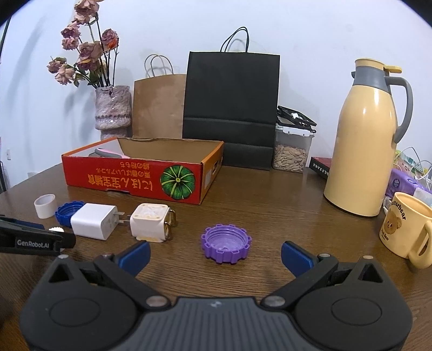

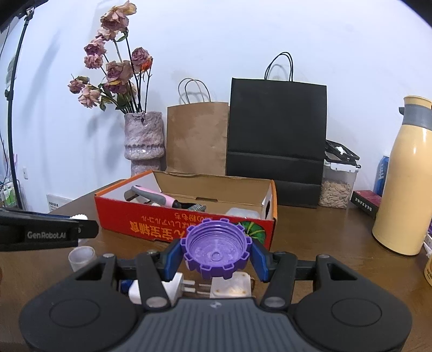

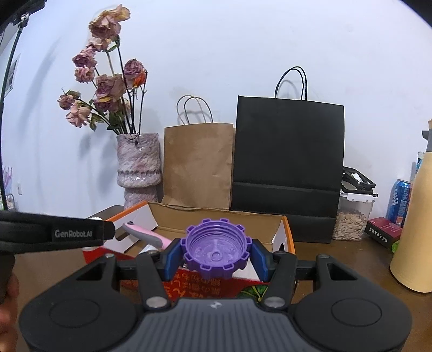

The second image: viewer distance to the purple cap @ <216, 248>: 14cm
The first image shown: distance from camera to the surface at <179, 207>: 32cm
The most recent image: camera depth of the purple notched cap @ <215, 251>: 14cm
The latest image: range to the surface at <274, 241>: 41cm
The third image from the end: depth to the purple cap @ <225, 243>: 22cm
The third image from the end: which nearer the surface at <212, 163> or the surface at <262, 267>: the surface at <262, 267>
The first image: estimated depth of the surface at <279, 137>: 51cm
